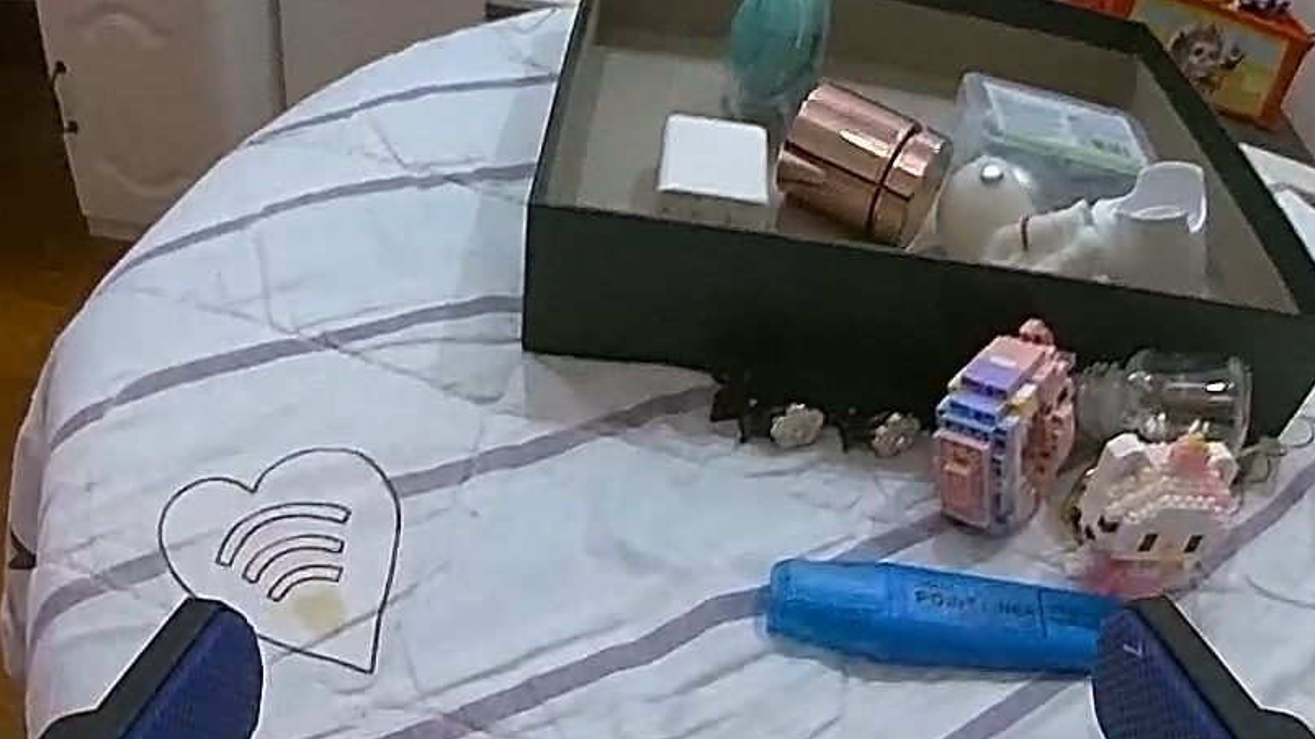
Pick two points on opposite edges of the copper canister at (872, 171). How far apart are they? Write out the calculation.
True size: about 5.5 cm
Endpoints: (793, 131), (934, 202)
Size in the image = sqrt((934 - 793)^2 + (202 - 131)^2) = 158 px
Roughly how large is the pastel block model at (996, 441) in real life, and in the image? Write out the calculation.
True size: about 6.1 cm
Endpoints: (959, 525), (1047, 330)
Size in the image = sqrt((1047 - 959)^2 + (525 - 330)^2) = 214 px
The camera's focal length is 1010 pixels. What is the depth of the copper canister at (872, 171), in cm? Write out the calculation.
Depth = focal length * true size / size in the image = 1010 * 5.5 / 158 = 35.2 cm
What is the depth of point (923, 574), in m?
0.25
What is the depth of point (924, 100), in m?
0.47
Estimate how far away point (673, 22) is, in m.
0.47
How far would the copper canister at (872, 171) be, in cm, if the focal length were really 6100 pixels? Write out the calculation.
Depth = focal length * true size / size in the image = 6100 * 5.5 / 158 = 212.3 cm
